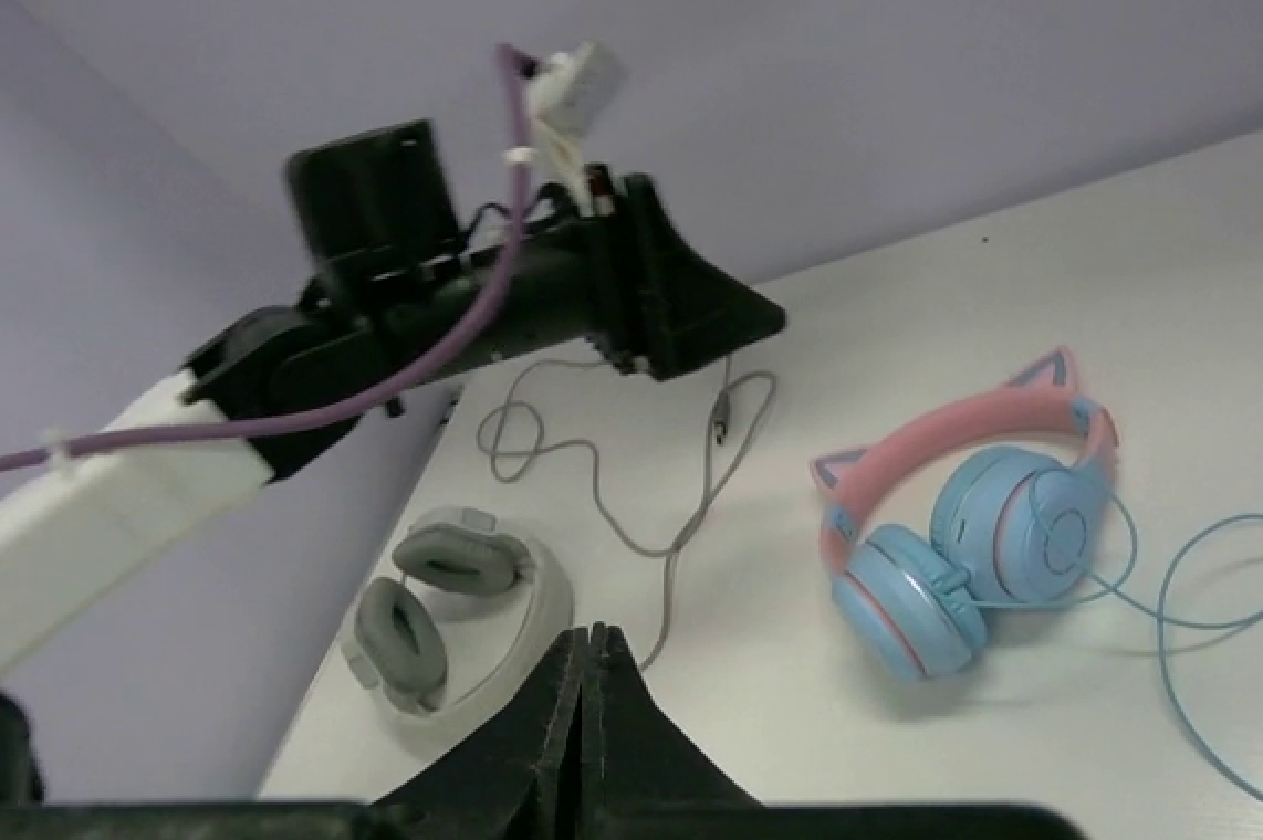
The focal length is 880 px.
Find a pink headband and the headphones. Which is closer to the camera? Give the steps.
Pink headband: pixel (1040, 401), depth ≈ 50.5 cm
Headphones: pixel (912, 595), depth ≈ 42.9 cm
Compare the depths: 42.9 < 50.5
Closer to the camera: headphones
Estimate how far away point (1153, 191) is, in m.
0.57
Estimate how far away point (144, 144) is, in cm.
86.4
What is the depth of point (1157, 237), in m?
0.55
